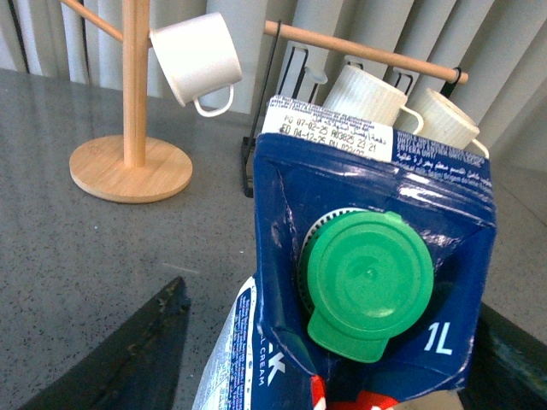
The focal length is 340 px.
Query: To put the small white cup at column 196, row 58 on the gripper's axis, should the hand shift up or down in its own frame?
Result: The gripper should go up.
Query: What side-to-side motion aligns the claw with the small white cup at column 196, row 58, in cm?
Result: 7.8 cm left or so.
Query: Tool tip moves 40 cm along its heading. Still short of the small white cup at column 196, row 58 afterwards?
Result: no
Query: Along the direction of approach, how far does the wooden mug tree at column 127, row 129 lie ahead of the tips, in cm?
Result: Roughly 27.0 cm ahead of the tips.
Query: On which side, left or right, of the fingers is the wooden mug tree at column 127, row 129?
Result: Left, no doubt.
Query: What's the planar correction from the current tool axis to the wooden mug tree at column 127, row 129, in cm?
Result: Shift 16.0 cm left and 3.4 cm down.
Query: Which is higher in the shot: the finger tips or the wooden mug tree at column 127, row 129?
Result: In the shot, the wooden mug tree at column 127, row 129 appears higher than the finger tips.
